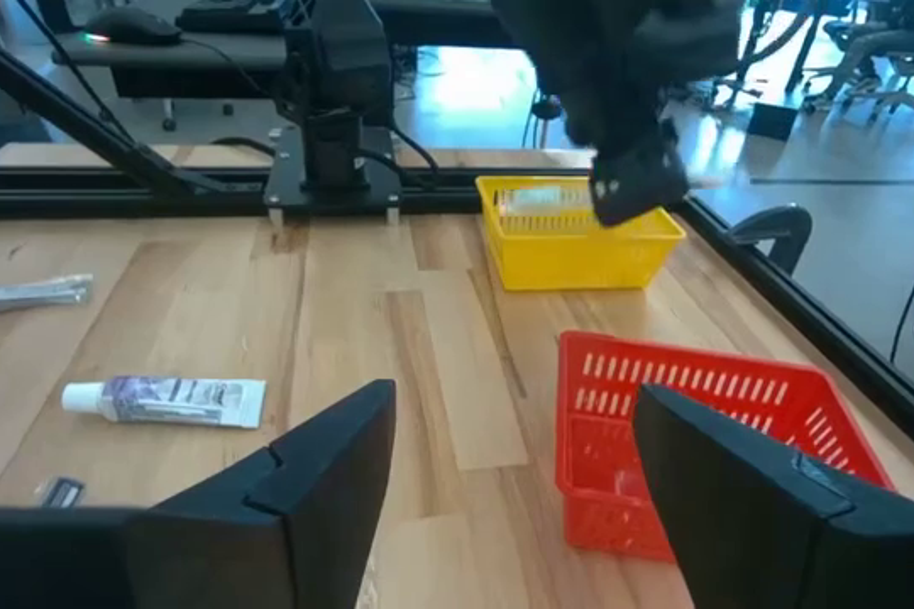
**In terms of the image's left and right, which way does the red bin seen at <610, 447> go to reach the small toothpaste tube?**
left

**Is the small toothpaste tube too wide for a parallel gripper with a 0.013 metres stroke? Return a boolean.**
True

